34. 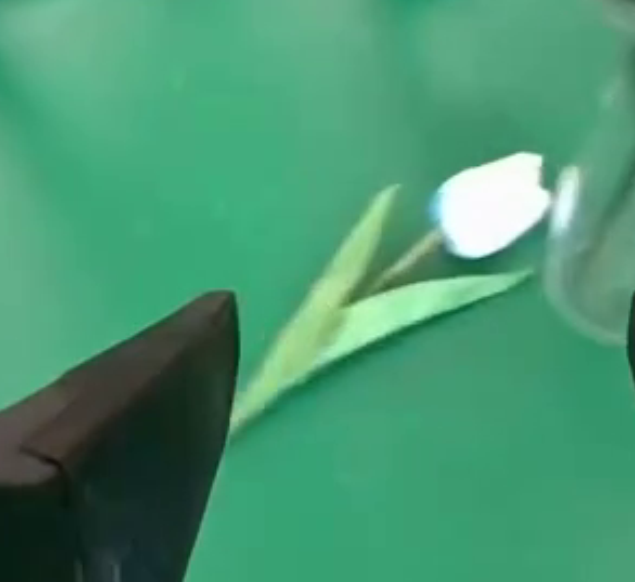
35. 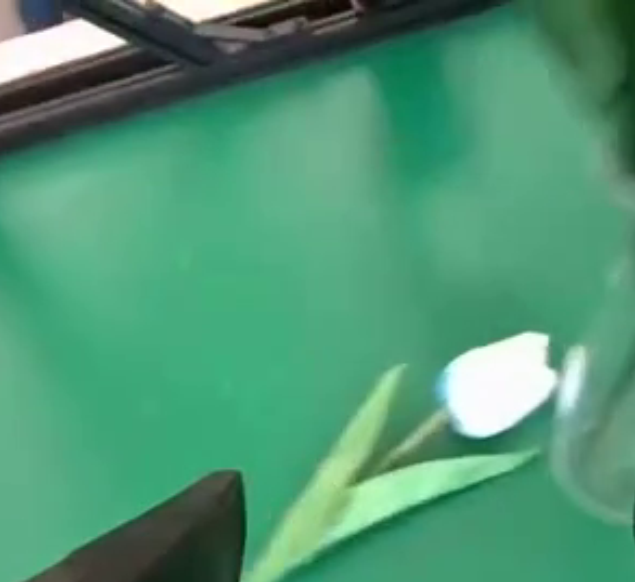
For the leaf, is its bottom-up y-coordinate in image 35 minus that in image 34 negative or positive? negative
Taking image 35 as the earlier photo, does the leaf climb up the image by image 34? yes
